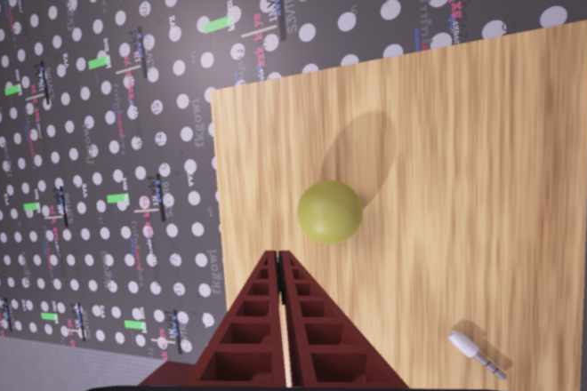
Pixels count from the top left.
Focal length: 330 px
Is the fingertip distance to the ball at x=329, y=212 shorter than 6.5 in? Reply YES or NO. YES
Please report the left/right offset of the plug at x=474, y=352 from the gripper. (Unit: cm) With respect to the gripper tips, the lateral displacement of the plug at x=474, y=352 is 17.0 cm to the right.
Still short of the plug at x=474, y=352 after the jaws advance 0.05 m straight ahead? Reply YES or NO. YES
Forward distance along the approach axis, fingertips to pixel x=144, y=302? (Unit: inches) The forward distance from the fingertips along the tool axis to pixel x=144, y=302 is 8.4 in.
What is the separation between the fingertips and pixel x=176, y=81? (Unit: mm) Pixel x=176, y=81 sits 285 mm from the gripper's fingertips.
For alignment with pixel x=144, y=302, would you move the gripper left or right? In the photo, pixel x=144, y=302 is found to the left of the gripper.
